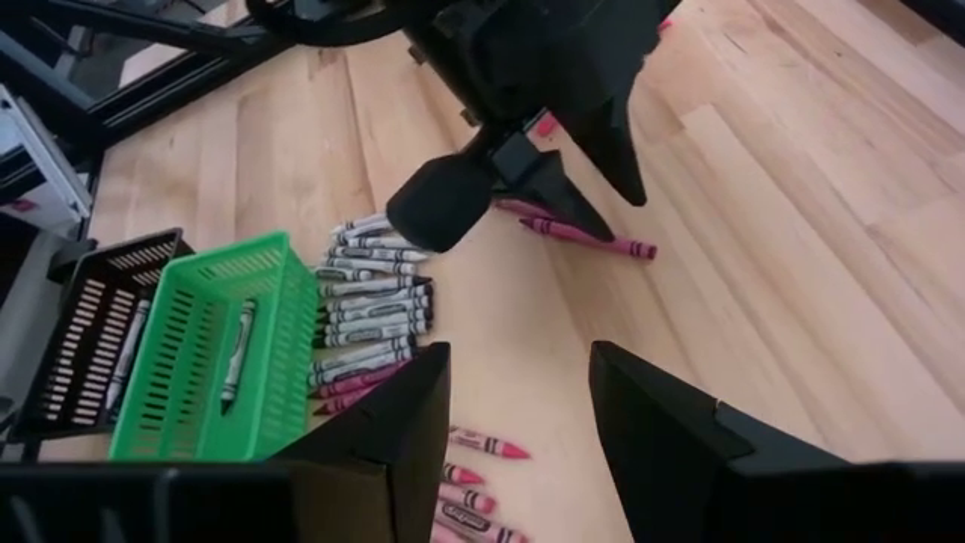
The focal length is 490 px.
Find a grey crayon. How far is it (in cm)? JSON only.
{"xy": [403, 269], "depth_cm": 35.0}
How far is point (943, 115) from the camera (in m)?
0.278
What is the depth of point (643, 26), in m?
0.184
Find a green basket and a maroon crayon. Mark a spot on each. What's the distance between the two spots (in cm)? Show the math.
Green basket: pixel (175, 427), depth ≈ 33.8 cm
Maroon crayon: pixel (551, 231), depth ≈ 32.6 cm
Gap across the image ≈ 29.1 cm
Depth gap = 33.8 - 32.6 = 1.2 cm
Straight-line distance = √(gap across the image² + depth gap²) = √(29.1² + 1.2²) = 29.1 cm
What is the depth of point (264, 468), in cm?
3.5
